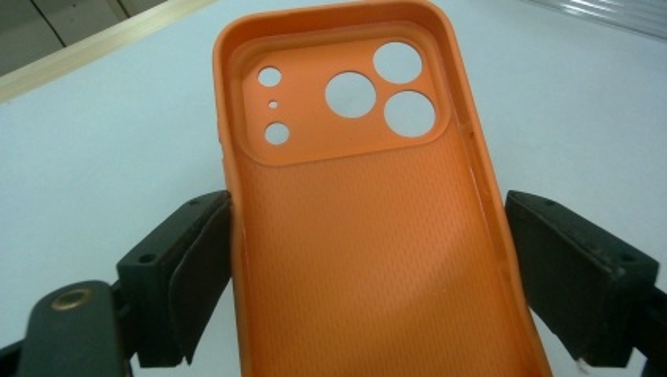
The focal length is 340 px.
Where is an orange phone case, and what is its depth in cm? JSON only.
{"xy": [378, 294], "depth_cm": 8.7}
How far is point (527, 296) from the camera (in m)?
0.081
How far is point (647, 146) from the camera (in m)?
0.185
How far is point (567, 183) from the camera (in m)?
0.178
